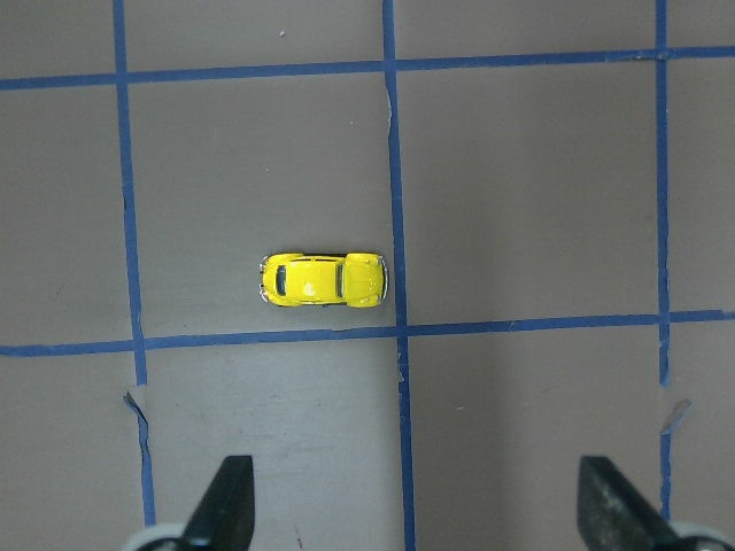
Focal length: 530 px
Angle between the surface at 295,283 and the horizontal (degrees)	5
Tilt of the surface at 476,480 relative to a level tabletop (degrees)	0
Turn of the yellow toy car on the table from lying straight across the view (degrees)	0
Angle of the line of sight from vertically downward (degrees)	3
